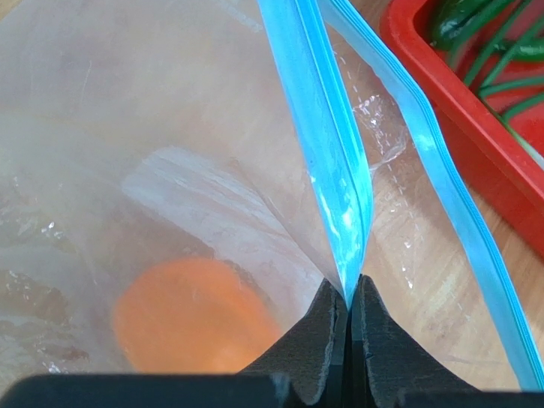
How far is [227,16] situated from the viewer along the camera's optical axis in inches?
12.19

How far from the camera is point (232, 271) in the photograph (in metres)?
0.296

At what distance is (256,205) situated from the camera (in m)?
0.302

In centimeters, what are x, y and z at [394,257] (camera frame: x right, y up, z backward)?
(8.2, -3.6, -31.7)

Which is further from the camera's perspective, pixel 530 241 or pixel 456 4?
pixel 530 241

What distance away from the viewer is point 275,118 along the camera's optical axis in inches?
12.19

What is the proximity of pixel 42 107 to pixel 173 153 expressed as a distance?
0.070 m

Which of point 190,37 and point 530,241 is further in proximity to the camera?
point 530,241

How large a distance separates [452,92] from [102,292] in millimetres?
218

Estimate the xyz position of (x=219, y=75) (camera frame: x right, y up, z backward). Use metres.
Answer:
(-0.030, 0.077, -0.305)

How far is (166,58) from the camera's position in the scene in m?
0.300

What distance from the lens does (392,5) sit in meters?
0.246

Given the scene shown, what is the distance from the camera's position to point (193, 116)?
300 millimetres

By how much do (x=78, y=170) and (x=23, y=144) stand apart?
2.9 centimetres

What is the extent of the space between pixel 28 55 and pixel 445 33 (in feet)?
0.803

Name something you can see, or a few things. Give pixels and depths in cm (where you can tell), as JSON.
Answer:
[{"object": "zipper", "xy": [319, 123]}, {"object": "orange fruit", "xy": [190, 316], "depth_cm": 28.8}]

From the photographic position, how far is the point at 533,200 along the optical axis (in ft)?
0.862

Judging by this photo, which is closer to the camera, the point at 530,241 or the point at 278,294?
the point at 278,294
